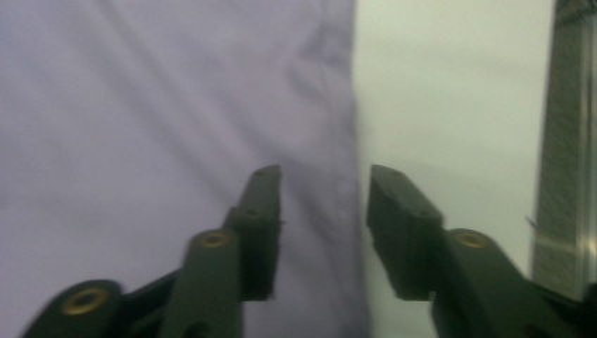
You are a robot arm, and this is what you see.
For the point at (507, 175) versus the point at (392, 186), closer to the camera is the point at (392, 186).
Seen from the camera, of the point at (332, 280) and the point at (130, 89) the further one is the point at (130, 89).
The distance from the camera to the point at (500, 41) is 14.8 centimeters.
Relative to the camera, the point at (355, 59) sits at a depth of 15.0 centimeters.
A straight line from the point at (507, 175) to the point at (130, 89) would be 18.7 centimeters long.
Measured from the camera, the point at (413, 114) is 14.2 centimeters away.
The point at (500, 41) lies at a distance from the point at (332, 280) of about 13.9 centimeters.
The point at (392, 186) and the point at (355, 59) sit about 8.6 centimeters from each other.
